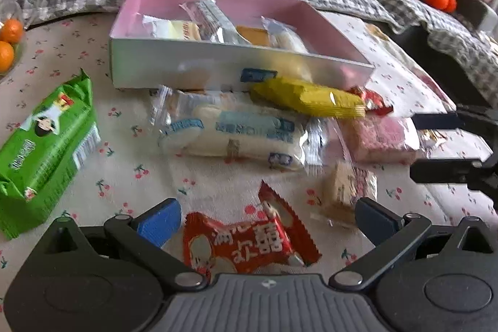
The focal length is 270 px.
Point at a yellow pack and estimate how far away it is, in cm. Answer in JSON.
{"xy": [306, 97], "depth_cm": 17.2}
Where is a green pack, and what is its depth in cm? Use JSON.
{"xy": [40, 152], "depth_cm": 11.4}
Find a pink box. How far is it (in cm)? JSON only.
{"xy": [233, 64], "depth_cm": 21.6}
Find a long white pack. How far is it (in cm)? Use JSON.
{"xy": [233, 137], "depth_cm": 18.5}
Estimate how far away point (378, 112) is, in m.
0.228
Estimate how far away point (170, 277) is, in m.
0.060
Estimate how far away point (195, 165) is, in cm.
18.6
